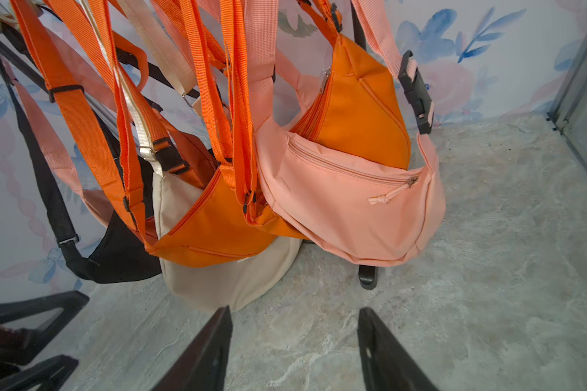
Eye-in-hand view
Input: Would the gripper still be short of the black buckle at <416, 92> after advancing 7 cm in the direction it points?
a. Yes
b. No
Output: a
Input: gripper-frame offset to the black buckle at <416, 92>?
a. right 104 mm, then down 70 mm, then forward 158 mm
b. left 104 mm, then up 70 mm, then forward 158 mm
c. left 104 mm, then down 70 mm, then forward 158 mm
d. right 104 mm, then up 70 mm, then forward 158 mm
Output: d
